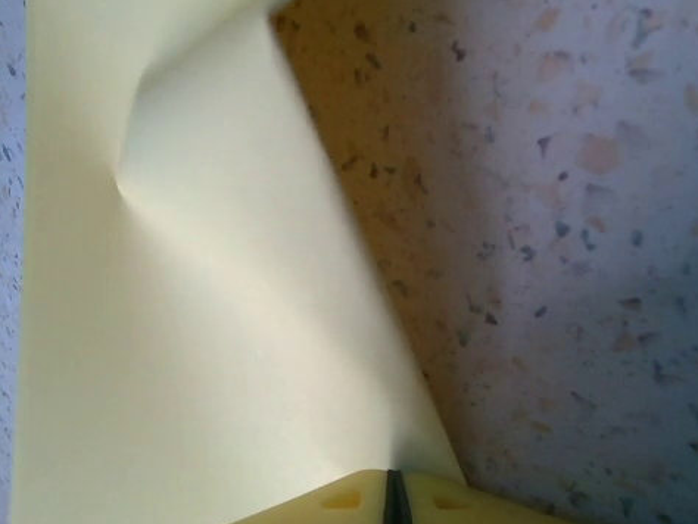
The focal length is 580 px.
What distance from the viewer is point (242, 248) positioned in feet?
0.35

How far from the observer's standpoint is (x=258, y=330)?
109 mm

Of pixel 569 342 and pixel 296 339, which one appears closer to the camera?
pixel 569 342

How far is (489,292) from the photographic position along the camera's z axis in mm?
71

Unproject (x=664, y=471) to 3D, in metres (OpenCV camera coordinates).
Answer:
(0.035, 0.024, 0.061)

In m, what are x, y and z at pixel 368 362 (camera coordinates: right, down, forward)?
(0.003, 0.016, 0.090)

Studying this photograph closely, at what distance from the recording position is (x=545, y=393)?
69mm

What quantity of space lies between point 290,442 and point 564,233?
0.07 metres

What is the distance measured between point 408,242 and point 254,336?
1.76 inches

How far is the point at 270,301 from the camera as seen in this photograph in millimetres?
104

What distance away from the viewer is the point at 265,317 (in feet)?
0.35

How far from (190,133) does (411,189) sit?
5.1 cm

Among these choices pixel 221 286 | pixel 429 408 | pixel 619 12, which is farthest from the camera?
pixel 221 286

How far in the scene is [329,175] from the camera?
0.09 meters

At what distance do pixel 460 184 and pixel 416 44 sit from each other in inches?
0.69

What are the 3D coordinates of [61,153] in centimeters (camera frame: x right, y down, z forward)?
(-7.0, -2.6, 14.7)

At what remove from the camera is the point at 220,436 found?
0.13 metres

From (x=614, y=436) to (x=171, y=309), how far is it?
96 mm

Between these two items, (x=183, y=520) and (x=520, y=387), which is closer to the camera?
(x=520, y=387)

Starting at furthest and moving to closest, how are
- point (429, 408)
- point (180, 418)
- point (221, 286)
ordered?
point (180, 418) → point (221, 286) → point (429, 408)

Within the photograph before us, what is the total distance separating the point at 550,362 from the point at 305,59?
0.05 m

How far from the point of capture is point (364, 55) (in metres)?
0.07

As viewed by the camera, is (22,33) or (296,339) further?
(22,33)
